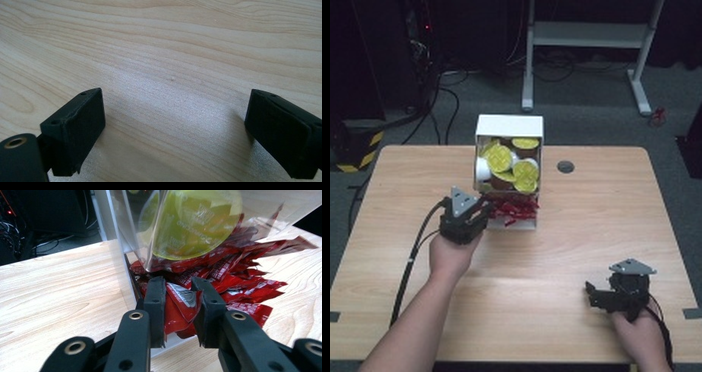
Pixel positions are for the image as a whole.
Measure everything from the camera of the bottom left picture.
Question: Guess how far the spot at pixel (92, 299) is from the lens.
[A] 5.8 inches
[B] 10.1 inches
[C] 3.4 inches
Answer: B

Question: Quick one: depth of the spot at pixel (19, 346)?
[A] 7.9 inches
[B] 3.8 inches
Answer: A

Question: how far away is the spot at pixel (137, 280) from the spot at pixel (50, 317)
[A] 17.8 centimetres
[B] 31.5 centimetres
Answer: A

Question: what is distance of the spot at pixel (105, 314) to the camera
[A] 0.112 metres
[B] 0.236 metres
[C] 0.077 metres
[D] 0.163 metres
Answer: B

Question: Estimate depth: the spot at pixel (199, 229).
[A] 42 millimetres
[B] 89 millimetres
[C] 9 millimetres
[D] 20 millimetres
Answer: B

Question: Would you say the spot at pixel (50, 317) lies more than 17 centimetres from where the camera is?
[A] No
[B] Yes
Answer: B

